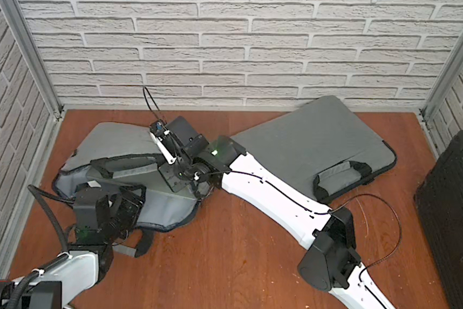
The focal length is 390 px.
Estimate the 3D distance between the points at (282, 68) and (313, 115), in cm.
17.1
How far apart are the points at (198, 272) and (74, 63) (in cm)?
69.8
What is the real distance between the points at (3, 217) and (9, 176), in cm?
10.3
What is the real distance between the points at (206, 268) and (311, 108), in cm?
59.9
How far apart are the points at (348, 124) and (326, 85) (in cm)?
14.0
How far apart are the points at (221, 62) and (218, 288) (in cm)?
62.5
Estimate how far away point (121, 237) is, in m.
0.796
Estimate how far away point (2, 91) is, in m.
0.979
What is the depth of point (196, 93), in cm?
123.0
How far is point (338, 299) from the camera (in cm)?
64.5
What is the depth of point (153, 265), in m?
0.914
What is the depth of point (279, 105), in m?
1.268
